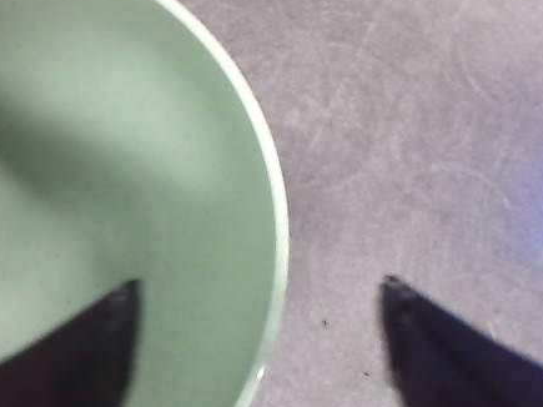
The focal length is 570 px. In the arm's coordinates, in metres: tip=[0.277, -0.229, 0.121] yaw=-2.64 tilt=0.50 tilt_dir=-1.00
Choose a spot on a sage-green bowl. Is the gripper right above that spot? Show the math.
Sage-green bowl: at (65, 142)
Spot straight below the gripper: (264, 291)
Gap right in the image ≈ -0.082 m
Gap up in the image ≈ 0.056 m
Image right, in the arm's axes = (cos(yaw), sin(yaw)) = (cos(-2.64), sin(-2.64)) = (-0.877, -0.481)
Image up, in the arm's axes = (-sin(yaw), cos(yaw)) = (0.481, -0.877)
Move = gap right * image right + gap up * image up = -0.082 * (-0.877, -0.481) + 0.056 * (0.481, -0.877) = (0.099, -0.010) m
New position = tip + move = (0.277, -0.229) + (0.099, -0.010) = (0.376, -0.239) m
Length of the move = sqrt(0.099^2 + (-0.010)^2) = 0.100 m
Lined up (within 0.02 m)? 0.100 >= 0.02, so no
